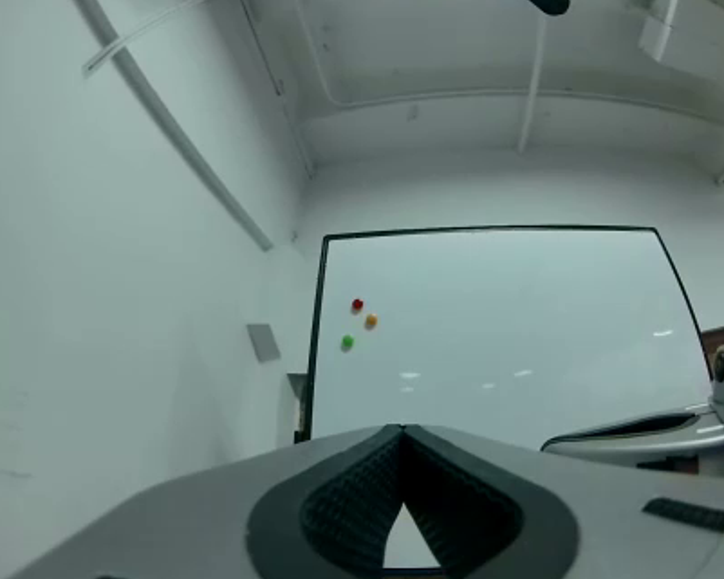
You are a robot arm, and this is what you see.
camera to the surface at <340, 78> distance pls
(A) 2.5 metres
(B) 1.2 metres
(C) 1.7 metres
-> (C) 1.7 metres
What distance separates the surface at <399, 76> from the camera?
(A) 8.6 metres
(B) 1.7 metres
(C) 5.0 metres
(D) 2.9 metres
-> (B) 1.7 metres
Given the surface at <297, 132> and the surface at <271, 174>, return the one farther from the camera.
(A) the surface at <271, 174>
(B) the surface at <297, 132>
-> (B) the surface at <297, 132>
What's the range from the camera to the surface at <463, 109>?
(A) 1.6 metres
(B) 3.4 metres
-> (A) 1.6 metres
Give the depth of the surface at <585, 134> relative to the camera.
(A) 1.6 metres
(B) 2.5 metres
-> (A) 1.6 metres
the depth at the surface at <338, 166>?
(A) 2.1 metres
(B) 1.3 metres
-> (A) 2.1 metres
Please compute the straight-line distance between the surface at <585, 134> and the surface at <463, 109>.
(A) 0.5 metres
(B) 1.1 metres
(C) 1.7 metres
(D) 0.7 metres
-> (B) 1.1 metres
